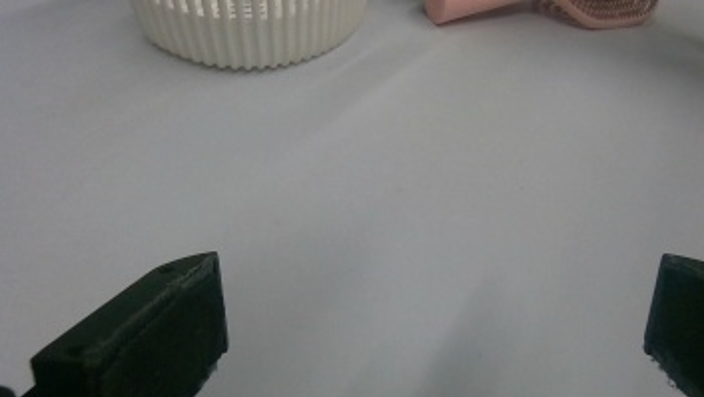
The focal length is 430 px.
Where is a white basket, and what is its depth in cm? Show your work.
Location: (286, 30)
Edge pixels: (146, 34), (350, 34)
Apparent span = 350 - 146 = 204 px
Physical span ≈ 11.6 cm
Depth = focal length × physical span / apparent span = 430 × 11.6 / 204 = 24.5 cm
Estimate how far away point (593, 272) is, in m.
0.198
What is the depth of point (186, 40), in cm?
23.1
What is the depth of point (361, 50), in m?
0.287
